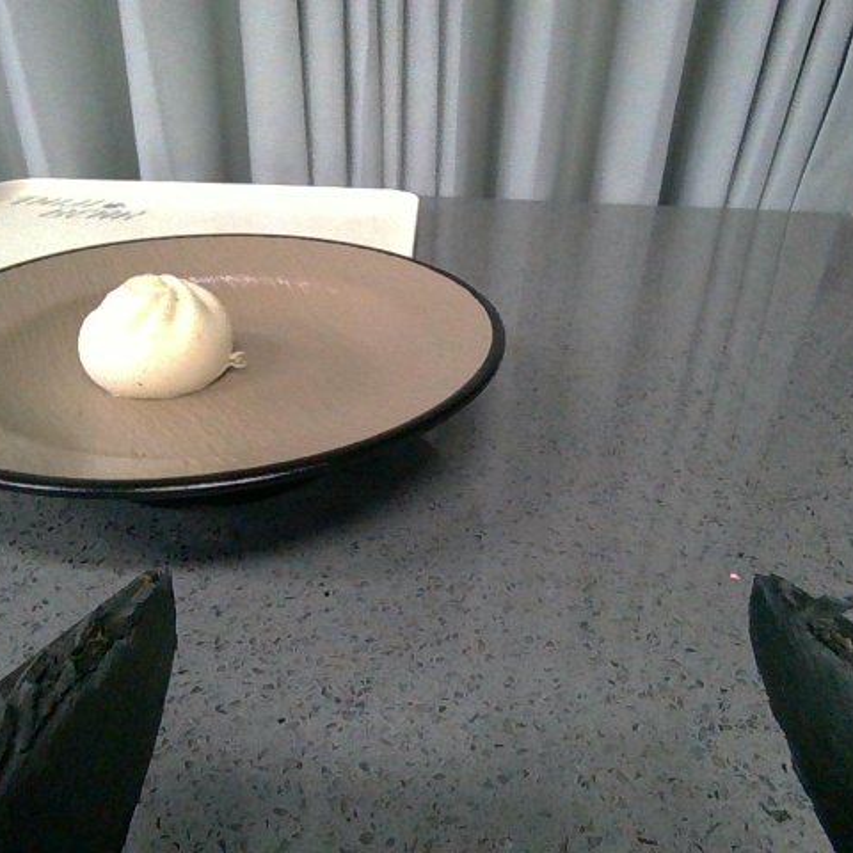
How far to go forward till I'm level with the plate at (366, 345)? Answer: 203 mm
Is the plate at (366, 345) positioned to the left or right of the gripper in this frame? Answer: left
